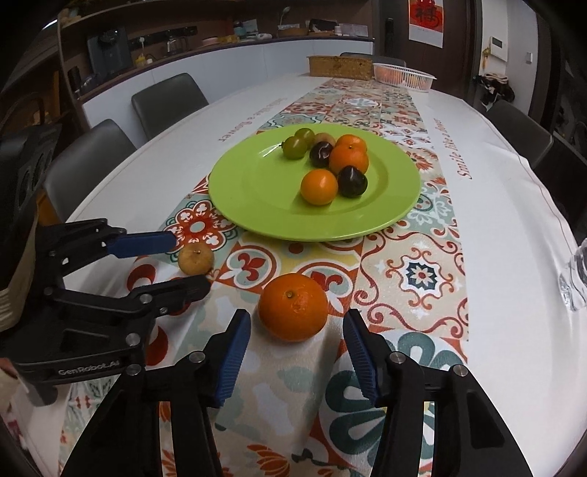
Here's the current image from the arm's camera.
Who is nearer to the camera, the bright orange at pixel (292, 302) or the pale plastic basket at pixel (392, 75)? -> It looks like the bright orange is nearer.
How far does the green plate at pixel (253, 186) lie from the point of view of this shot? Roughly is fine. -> It's 22 centimetres away.
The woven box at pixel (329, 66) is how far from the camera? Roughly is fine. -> Maybe 68 centimetres.
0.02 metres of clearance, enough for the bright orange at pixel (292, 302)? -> No
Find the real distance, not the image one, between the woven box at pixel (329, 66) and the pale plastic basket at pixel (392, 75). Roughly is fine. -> roughly 25 centimetres
